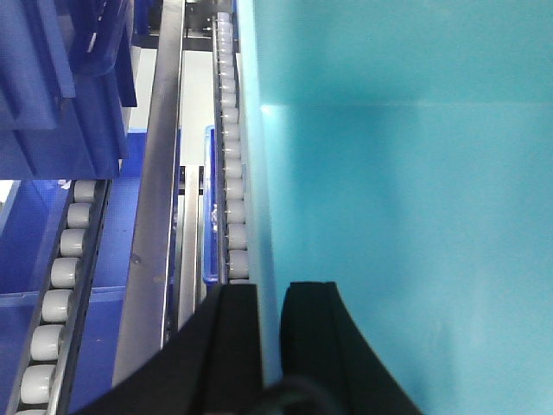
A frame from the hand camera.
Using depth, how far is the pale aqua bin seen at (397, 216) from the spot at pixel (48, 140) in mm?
Close to 388 millimeters.

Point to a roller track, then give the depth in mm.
(58, 285), 416 millimeters

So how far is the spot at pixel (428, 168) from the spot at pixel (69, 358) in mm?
Best guess: 340 millimeters.

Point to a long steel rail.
(155, 216)

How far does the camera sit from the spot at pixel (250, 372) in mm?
Around 80 millimeters.

